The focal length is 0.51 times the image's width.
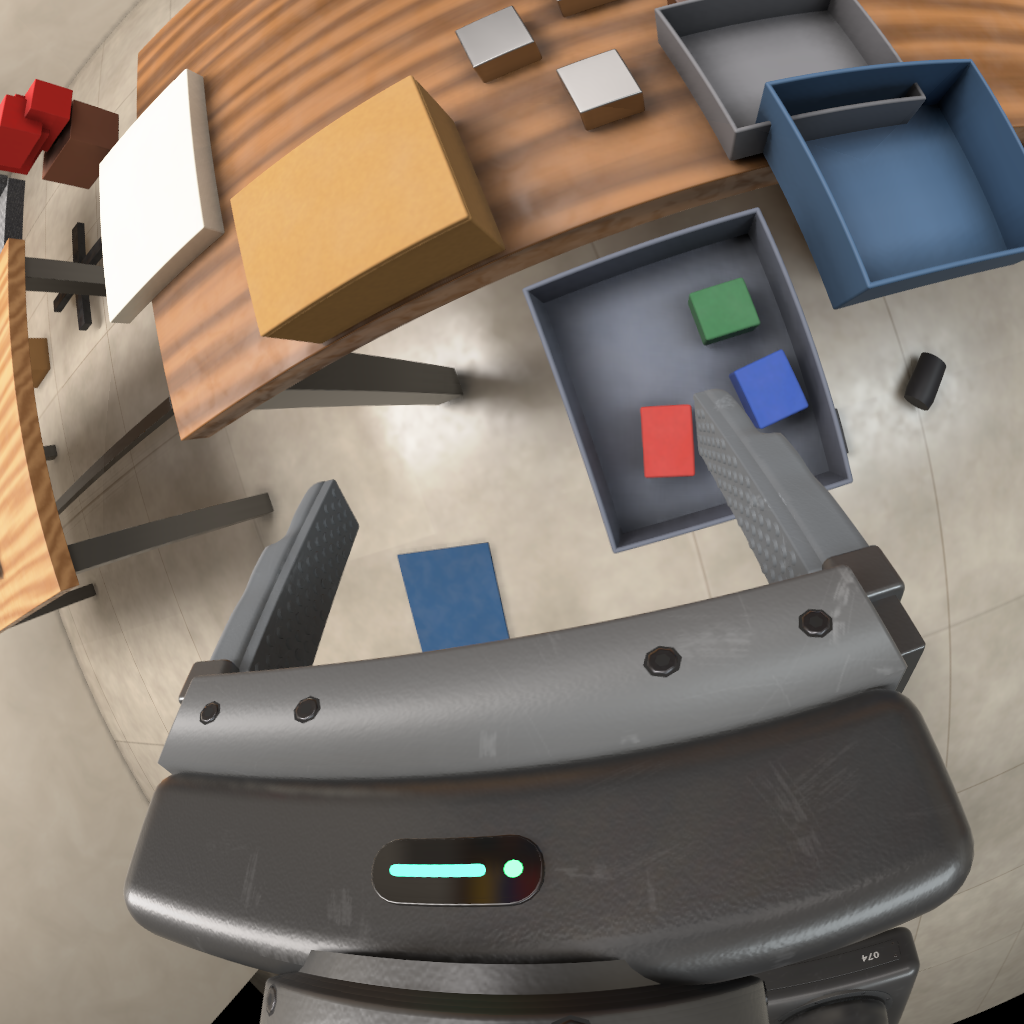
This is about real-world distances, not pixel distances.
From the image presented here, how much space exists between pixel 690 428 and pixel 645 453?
0.04 m

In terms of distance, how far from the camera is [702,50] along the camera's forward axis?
11.74 inches

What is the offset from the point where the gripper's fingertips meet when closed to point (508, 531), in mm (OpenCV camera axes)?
(-9, 61, 1085)

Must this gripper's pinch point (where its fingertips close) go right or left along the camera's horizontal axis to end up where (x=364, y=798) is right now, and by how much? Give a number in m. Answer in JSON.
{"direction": "left", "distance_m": 0.018}

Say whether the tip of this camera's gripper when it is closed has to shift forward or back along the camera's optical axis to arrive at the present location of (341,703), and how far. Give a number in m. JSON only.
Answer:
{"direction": "back", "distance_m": 0.086}

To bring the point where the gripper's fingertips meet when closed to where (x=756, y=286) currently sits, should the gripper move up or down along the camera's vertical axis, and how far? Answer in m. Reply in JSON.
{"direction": "up", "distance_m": 0.155}

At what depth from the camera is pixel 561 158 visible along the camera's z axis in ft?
1.20

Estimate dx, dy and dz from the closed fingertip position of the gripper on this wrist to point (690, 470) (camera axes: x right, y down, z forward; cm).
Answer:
(12.3, -1.4, 19.1)

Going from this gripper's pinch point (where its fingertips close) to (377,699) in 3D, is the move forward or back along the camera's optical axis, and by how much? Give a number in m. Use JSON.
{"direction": "back", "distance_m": 0.086}

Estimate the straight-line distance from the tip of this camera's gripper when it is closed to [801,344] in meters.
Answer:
0.28

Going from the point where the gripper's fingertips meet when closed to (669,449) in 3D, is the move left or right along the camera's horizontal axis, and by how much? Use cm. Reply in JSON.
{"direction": "right", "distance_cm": 10.8}

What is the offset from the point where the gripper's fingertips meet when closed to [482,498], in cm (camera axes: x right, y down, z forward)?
(-7.1, -1.8, 108.9)

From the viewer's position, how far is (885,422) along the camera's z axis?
0.93 meters

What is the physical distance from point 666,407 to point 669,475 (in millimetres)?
47

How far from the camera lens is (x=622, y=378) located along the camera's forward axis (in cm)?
38.1

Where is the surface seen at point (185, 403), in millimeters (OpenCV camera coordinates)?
(-394, -131, 534)

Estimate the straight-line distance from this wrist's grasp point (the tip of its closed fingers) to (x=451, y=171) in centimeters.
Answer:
27.9

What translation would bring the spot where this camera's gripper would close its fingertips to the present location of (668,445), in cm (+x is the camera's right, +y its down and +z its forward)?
(10.8, -3.1, 19.3)

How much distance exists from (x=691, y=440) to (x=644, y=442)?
0.03 m

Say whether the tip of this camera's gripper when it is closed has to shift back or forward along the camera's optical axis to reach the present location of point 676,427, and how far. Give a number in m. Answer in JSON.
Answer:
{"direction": "forward", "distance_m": 0.189}
